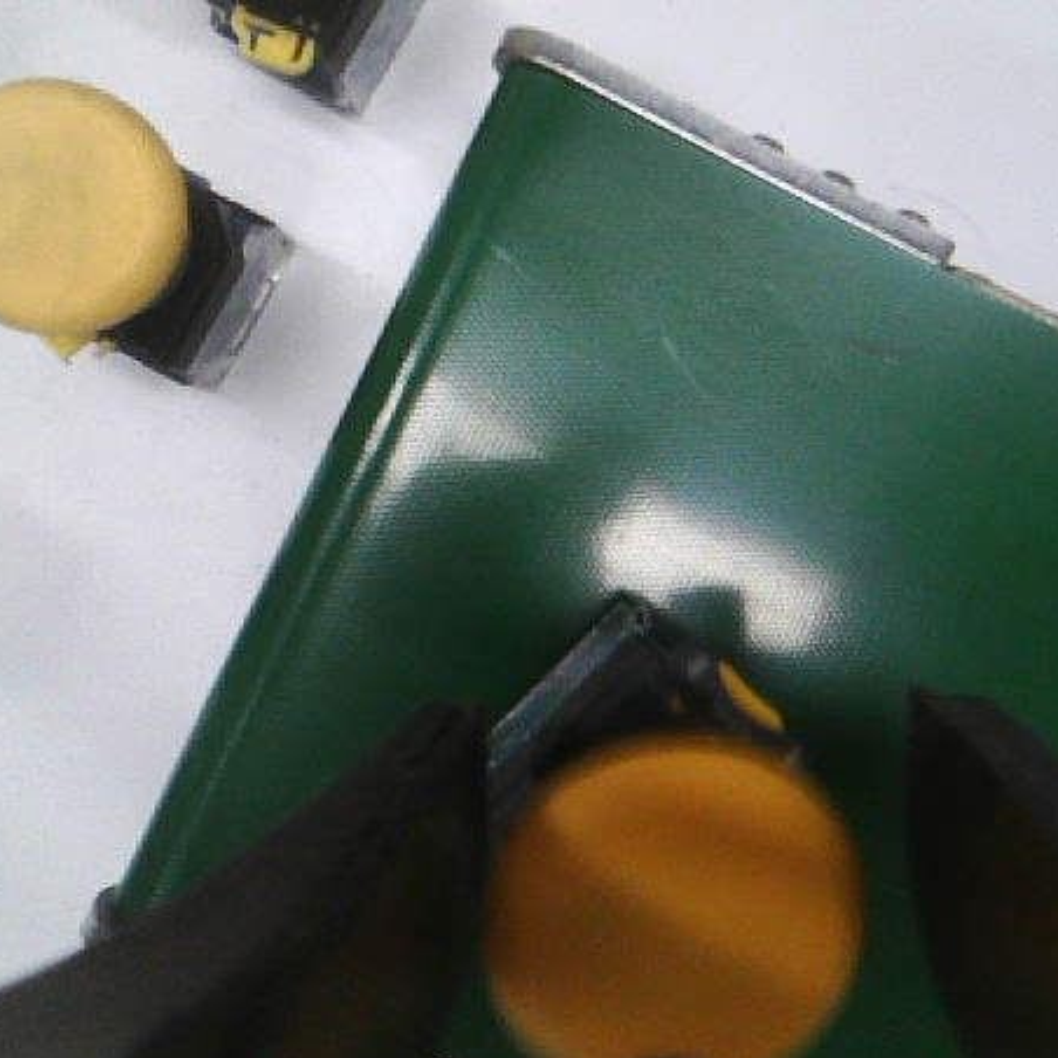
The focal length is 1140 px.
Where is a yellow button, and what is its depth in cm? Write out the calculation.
Location: (69, 228)
Edge pixels: (67, 83), (67, 340)
Span in the image = 340 − 83 = 257 px
Physical span ≈ 3.8 cm
Depth = focal length × physical span / span in the image = 1140 × 3.8 / 257 = 16.9 cm
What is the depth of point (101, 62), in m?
0.240
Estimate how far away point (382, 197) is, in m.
0.248
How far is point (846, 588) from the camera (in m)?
0.191
